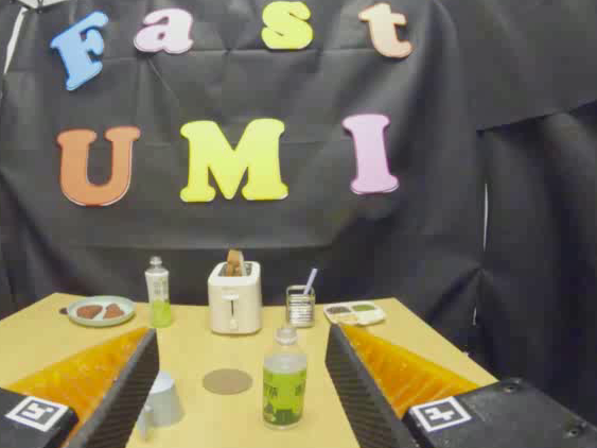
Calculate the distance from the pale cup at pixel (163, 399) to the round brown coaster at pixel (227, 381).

The real-world distance between the pale cup at pixel (163, 399) and the round brown coaster at pixel (227, 381) is approximately 18 centimeters.

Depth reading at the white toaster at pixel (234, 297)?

The distance from the camera to the white toaster at pixel (234, 297) is 77 centimeters.

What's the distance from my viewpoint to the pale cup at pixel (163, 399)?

The distance between the lens and the pale cup at pixel (163, 399) is 40 centimeters.

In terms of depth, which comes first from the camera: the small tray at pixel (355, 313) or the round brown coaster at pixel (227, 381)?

In this photo, of the small tray at pixel (355, 313) and the round brown coaster at pixel (227, 381), the one closer to the camera is the round brown coaster.

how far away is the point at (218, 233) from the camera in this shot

From where the picture was taken, the point at (218, 233) is about 106 centimeters away.

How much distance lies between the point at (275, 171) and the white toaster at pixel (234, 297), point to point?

A string stretched from the point at (275, 171) to the white toaster at pixel (234, 297) would measure 50 centimeters.

